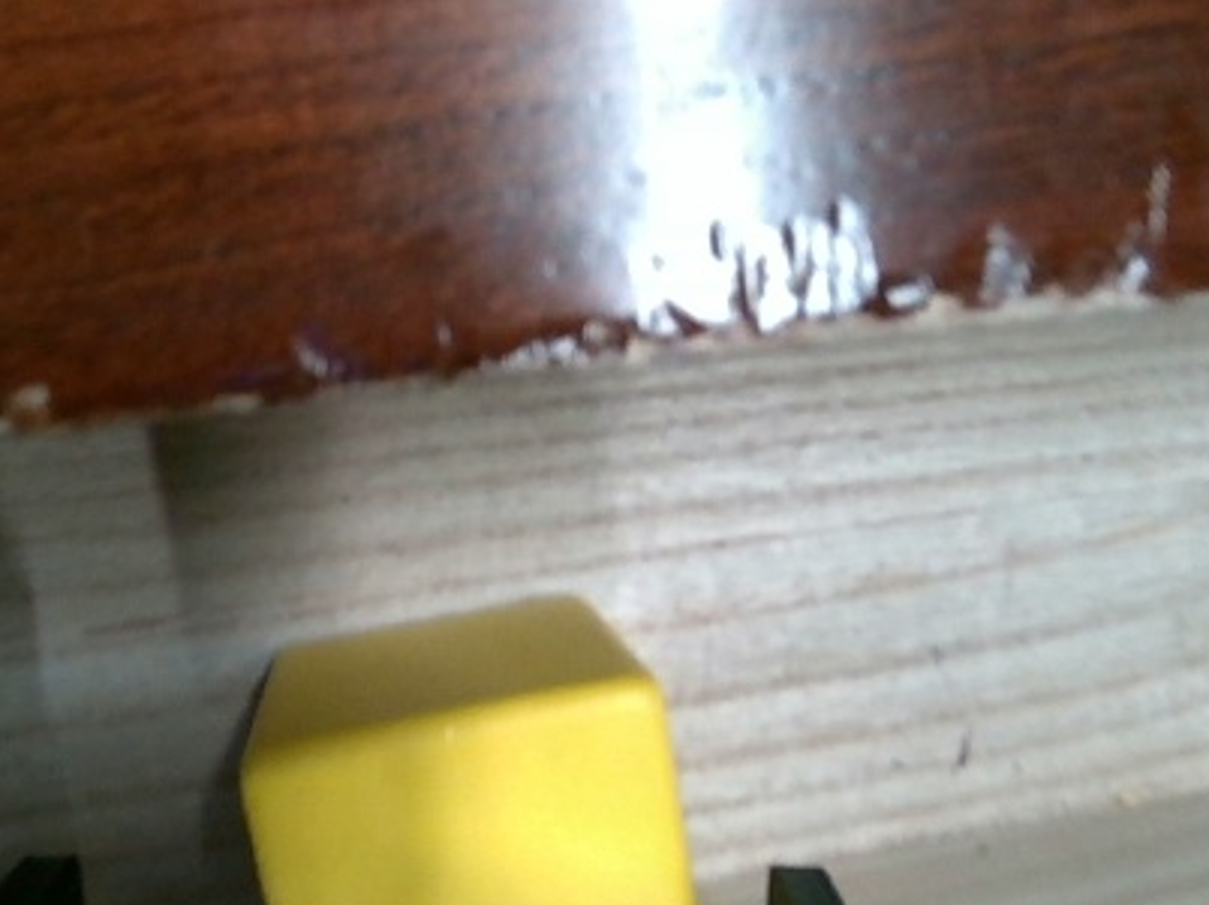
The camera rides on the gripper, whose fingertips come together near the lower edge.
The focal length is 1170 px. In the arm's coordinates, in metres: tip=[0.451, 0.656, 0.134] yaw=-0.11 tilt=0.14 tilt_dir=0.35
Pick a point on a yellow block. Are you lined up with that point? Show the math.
Yellow block: at (461, 789)
Going straight down, the gripper lands at: (436, 894)
Error right in the picture: about 0.001 m
Error up in the picture: about 0.025 m
Picture right, in the arm's axes = (cos(yaw), sin(yaw)) = (cos(-0.11), sin(-0.11)) = (0.994, -0.110)
Picture up, in the arm's axes = (-sin(yaw), cos(yaw)) = (0.110, 0.994)
Move = error right * picture right + error up * picture up = 0.001 * (0.994, -0.110) + 0.025 * (0.110, 0.994) = (0.004, 0.025) m
Goal = tip + move = (0.451, 0.656) + (0.004, 0.025) = (0.455, 0.681) m
Length of the move = sqrt(0.004^2 + 0.025^2) = 0.025 m
Lined up (within 0.02 m)? 0.025 >= 0.02, so no
